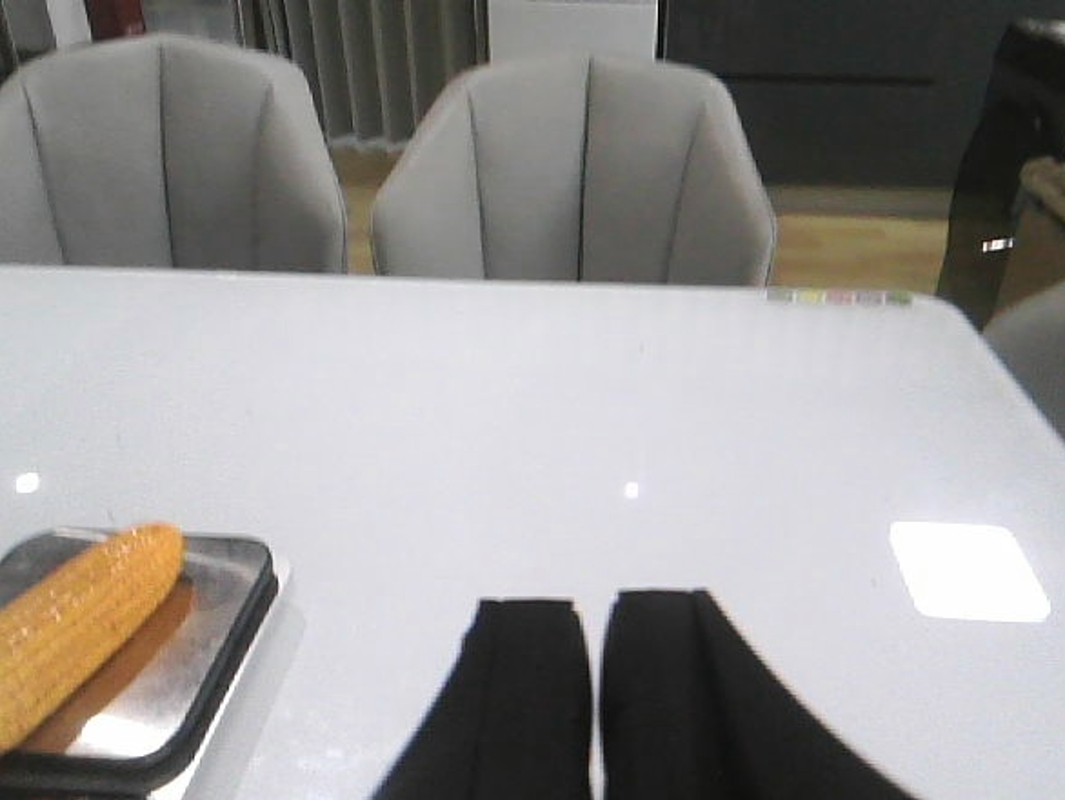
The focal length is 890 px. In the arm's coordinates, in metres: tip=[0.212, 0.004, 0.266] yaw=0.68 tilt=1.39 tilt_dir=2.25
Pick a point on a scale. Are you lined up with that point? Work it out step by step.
Scale: at (93, 786)
Spot straight below the gripper: (597, 660)
Offset right in the image ≈ -0.203 m
Offset up in the image ≈ 0.153 m (measured in the arm's xy plane; from this camera angle, the point appears below the landing spot)
Image right, in the arm's axes = (cos(yaw), sin(yaw)) = (cos(0.68), sin(0.68)) = (0.778, 0.629)
Image up, in the arm's axes = (-sin(yaw), cos(yaw)) = (-0.629, 0.778)
Move = offset right × image right + offset up × image up = -0.203 × (0.778, 0.629) + 0.153 × (-0.629, 0.778) = (-0.254, -0.009) m
Target = tip + move = (0.212, 0.004) + (-0.254, -0.009) = (-0.042, -0.005) m
Distance to move = √((-0.254)² + (-0.009)²) = 0.254 m
Lined up (within 0.02 m)? 0.254 ≥ 0.02, so no
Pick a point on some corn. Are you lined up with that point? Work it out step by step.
Corn: at (60, 631)
Spot straight below the gripper: (597, 660)
Offset right in the image ≈ -0.219 m
Offset up in the image ≈ 0.192 m
Image right, in the arm's axes = (cos(yaw), sin(yaw)) = (cos(0.68), sin(0.68)) = (0.778, 0.629)
Image up, in the arm's axes = (-sin(yaw), cos(yaw)) = (-0.629, 0.778)
Move = offset right × image right + offset up × image up = -0.219 × (0.778, 0.629) + 0.192 × (-0.629, 0.778) = (-0.291, 0.012) m
Target = tip + move = (0.212, 0.004) + (-0.291, 0.012) = (-0.079, 0.016) m
Distance to move = √((-0.291)² + 0.012²) = 0.291 m
Lined up (within 0.02 m)? 0.291 ≥ 0.02, so no
